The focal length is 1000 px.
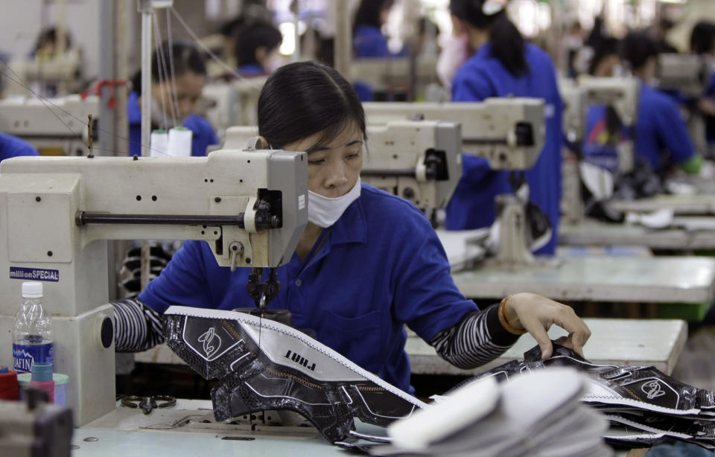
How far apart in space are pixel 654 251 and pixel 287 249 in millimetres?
3355

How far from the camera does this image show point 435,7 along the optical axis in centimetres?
820

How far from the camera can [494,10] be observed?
13.8ft

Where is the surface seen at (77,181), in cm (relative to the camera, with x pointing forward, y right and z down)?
(174, -49, -8)

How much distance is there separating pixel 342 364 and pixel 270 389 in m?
0.13

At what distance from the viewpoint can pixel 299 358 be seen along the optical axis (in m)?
1.73

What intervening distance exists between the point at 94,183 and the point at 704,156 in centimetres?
701

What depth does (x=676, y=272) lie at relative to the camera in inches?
131

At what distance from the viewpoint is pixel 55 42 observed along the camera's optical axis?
8.28m

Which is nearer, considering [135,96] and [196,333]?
[196,333]

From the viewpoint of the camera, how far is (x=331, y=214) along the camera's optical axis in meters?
1.95

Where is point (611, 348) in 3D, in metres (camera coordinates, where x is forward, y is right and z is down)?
(2.31, 0.59, 0.28)

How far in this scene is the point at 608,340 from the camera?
7.88ft

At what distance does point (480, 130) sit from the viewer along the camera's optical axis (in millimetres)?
3316

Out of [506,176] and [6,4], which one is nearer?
[506,176]

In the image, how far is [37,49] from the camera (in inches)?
304

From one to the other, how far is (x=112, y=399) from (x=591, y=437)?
1.03 m

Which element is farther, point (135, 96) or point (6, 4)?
point (6, 4)

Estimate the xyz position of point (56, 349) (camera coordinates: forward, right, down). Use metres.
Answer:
(1.75, -0.53, 0.21)

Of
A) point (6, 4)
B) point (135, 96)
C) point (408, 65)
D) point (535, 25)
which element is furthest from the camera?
point (535, 25)

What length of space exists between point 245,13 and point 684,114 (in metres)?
4.06

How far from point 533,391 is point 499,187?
121 inches

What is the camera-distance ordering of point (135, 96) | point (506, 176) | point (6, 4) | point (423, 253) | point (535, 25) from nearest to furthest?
1. point (423, 253)
2. point (135, 96)
3. point (506, 176)
4. point (6, 4)
5. point (535, 25)
